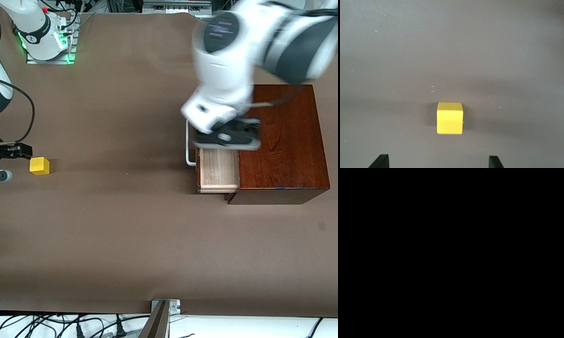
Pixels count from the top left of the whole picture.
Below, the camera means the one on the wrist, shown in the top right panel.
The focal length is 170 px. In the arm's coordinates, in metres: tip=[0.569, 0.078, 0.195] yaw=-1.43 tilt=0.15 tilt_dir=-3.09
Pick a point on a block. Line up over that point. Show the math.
Block: pixel (450, 118)
Where the gripper would land: (446, 99)
Offset right in the picture ≈ 0.007 m
Offset up in the picture ≈ -0.022 m
Picture right, in the arm's axes = (cos(yaw), sin(yaw)) = (cos(-1.43), sin(-1.43)) = (0.140, -0.990)
Picture up, in the arm's axes = (-sin(yaw), cos(yaw)) = (0.990, 0.140)
Move = offset right × picture right + offset up × picture up = 0.007 × (0.140, -0.990) + (-0.022) × (0.990, 0.140) = (-0.021, -0.010) m
Target = tip + move = (0.569, 0.078) + (-0.021, -0.010) = (0.548, 0.068) m
Length of the move = √((-0.021)² + (-0.010)²) = 0.023 m
Lined up before moving (within 0.02 m)? 0.023 ≥ 0.02, so no
